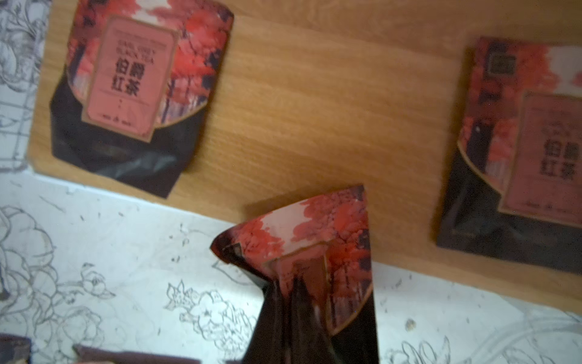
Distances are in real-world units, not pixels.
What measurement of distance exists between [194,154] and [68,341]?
0.135 metres

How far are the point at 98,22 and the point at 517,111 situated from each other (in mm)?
202

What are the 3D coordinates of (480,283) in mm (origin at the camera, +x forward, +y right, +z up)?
(104, 99, -50)

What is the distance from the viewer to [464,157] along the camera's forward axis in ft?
0.310

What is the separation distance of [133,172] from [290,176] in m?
0.077

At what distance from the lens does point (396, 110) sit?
10.1cm

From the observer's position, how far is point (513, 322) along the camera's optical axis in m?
0.110

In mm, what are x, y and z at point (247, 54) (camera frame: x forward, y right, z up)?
(104, -20, 59)

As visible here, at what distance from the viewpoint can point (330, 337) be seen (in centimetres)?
8.0

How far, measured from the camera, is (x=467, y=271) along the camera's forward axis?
103 millimetres

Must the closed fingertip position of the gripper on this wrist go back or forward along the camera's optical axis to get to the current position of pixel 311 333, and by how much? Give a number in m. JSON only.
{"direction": "back", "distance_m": 0.030}

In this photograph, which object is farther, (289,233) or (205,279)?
(205,279)

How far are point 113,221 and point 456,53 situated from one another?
20.0 centimetres

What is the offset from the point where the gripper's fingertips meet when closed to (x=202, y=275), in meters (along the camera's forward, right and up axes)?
(0.024, -0.049, -0.002)

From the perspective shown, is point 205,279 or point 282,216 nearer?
point 282,216

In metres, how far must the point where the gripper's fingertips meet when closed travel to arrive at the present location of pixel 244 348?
0.053

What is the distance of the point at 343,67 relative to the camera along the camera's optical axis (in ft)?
0.333

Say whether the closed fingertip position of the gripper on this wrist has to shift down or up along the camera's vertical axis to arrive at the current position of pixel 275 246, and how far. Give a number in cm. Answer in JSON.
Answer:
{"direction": "up", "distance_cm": 2.3}

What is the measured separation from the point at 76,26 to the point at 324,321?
17.8cm

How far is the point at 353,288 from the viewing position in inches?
3.25

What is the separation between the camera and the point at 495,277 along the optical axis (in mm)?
103

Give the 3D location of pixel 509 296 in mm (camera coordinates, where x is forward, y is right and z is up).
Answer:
(107, 117, -58)

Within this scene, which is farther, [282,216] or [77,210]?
[77,210]

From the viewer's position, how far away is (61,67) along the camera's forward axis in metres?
0.111

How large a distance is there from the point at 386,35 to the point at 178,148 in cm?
11.1
